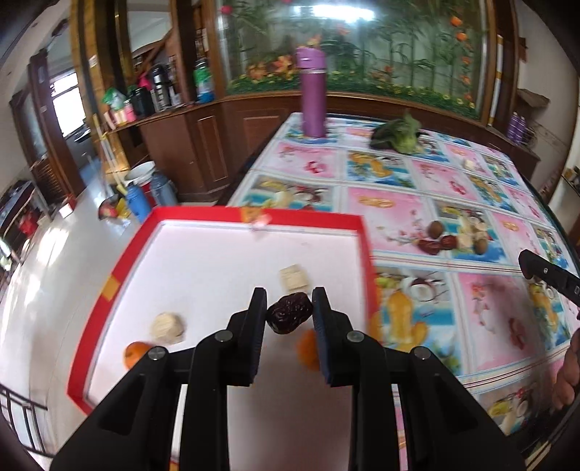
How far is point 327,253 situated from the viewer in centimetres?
23.0

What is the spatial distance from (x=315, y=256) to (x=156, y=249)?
0.626 feet

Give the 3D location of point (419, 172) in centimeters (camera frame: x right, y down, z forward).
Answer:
(26.0, -13.0, 36.9)

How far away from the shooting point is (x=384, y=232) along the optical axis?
26.5 cm

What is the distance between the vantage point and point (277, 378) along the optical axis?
14.3cm

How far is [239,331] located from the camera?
0.275 ft

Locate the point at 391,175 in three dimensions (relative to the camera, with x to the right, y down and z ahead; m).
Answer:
(0.187, -0.115, 0.360)

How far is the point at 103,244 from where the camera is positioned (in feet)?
4.404

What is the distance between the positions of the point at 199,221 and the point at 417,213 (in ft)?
0.992

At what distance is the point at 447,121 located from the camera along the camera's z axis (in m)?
0.979

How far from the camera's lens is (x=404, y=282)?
21.1 centimetres

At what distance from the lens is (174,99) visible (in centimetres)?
118.5

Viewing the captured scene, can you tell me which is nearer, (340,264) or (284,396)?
(284,396)

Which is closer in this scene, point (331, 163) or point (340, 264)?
point (340, 264)

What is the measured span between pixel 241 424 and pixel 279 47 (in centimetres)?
149.0

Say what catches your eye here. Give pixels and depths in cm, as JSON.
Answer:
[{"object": "purple flask", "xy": [313, 96], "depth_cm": 42.3}, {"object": "dark red date", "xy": [289, 313], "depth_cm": 11.7}, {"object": "leafy green vegetable", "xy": [398, 133], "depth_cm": 39.2}, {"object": "red-rimmed tray", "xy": [232, 217], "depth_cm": 25.3}]

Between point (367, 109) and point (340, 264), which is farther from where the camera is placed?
point (367, 109)

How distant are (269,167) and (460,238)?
321 mm
